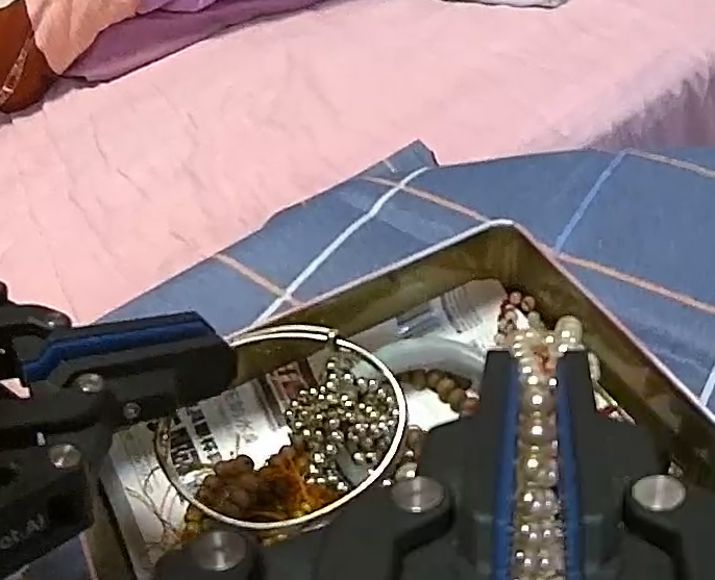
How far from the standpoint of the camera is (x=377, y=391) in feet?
0.747

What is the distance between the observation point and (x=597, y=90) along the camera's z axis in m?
0.647

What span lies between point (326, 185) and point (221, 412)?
14.31 inches

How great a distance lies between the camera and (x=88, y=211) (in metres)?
0.617

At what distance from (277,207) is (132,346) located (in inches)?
16.33

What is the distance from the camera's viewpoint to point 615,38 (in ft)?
2.367

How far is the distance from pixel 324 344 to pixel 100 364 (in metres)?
0.116

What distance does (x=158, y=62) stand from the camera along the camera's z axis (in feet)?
2.672

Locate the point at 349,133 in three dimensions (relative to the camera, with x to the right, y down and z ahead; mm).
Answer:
(-11, -156, 635)

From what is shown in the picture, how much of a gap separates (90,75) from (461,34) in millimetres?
516

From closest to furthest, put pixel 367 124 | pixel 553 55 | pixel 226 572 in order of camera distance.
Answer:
pixel 226 572 < pixel 367 124 < pixel 553 55

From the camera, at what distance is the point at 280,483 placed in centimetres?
21.6

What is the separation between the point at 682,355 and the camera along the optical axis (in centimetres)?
24.0

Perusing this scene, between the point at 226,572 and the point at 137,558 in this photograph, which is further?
the point at 137,558

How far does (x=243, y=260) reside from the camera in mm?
312

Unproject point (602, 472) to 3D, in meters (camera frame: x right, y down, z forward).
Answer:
(0.033, 0.027, 0.084)

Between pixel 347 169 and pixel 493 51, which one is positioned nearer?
pixel 347 169

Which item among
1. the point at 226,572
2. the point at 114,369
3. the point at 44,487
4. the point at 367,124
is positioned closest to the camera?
the point at 226,572

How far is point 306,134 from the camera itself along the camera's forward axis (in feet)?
2.112

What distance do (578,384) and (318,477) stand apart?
0.431 ft

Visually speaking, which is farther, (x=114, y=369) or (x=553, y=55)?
(x=553, y=55)

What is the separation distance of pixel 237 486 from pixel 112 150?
1.890 ft

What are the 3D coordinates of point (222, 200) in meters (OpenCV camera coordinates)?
(-0.129, -0.080, 0.592)
